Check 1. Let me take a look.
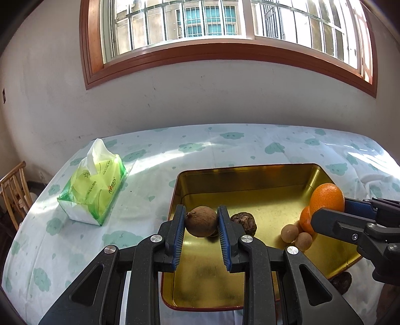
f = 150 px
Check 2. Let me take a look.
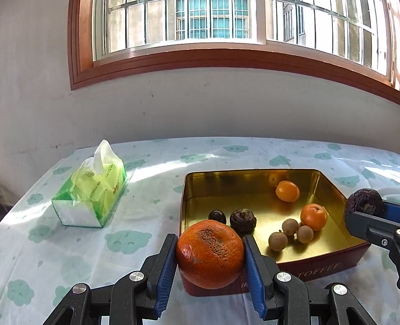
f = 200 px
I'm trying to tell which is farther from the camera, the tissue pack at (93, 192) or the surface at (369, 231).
the tissue pack at (93, 192)

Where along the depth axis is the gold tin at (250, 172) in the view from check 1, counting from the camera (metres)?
0.222 meters

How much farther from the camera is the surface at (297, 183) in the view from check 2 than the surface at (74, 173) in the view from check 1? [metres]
0.107 meters

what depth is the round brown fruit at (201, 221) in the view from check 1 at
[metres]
0.105 meters

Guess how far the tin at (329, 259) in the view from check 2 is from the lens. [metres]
0.150 meters

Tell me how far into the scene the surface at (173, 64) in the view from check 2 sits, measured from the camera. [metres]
0.605 meters

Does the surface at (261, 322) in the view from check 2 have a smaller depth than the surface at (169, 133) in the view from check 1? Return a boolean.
true

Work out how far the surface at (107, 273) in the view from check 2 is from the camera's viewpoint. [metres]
0.191 meters

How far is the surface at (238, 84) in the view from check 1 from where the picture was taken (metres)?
0.493 meters

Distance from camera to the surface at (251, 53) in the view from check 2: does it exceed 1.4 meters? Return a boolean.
false

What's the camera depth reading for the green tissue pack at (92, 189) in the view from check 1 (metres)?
0.198 meters

